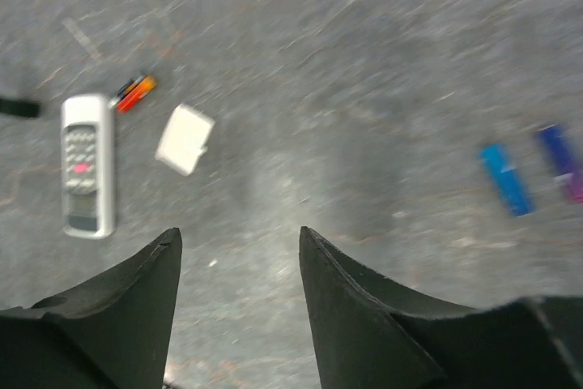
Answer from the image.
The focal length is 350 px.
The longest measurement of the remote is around 13 cm.
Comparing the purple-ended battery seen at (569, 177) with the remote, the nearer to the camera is the purple-ended battery.
